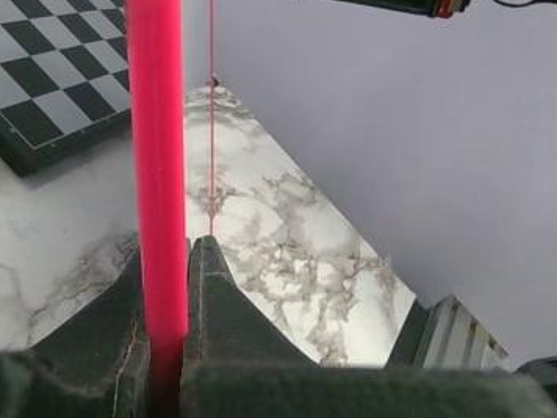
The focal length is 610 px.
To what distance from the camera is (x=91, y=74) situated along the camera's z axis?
48.3 centimetres

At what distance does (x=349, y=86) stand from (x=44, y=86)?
38.6cm

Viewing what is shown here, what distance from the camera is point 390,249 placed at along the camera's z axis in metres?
0.751

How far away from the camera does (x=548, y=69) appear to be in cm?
64.7

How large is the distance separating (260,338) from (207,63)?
2.197 ft

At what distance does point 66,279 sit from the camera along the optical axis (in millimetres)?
359

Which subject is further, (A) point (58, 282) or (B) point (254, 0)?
(B) point (254, 0)

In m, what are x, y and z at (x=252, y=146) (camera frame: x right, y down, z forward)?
(-0.029, -0.067, 0.658)

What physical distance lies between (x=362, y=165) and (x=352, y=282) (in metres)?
0.172

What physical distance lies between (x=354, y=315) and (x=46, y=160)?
32.0 cm

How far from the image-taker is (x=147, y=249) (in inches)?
3.02

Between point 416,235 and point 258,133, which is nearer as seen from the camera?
point 258,133

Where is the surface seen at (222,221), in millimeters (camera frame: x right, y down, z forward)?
(-48, 10, 523)

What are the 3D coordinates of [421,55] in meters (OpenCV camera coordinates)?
(0.155, -0.168, 0.681)

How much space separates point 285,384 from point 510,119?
68.9 centimetres

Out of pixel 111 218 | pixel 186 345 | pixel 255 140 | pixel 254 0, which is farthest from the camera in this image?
pixel 254 0

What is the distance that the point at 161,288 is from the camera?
8.2 centimetres

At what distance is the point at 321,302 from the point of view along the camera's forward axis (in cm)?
55.1

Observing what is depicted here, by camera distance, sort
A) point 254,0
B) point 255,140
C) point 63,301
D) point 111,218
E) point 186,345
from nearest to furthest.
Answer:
point 186,345, point 63,301, point 111,218, point 255,140, point 254,0

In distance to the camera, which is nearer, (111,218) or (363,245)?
(111,218)

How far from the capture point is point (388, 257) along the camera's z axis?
75.3 cm

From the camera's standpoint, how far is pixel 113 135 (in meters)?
0.464

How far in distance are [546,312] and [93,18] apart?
1.877 ft
